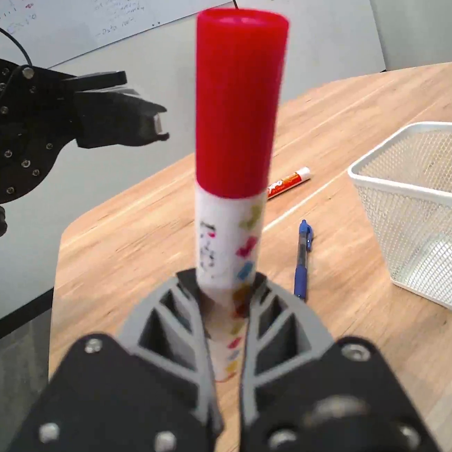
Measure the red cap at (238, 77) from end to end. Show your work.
Actual span ≈ 4.0 cm
Opposite edges: (231, 198), (243, 9)
Apparent span = √((243 - 231)² + (198 - 9)²) = 189 px
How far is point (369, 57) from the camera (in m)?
2.54
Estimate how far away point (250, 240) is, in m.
0.09
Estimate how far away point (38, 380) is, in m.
1.40
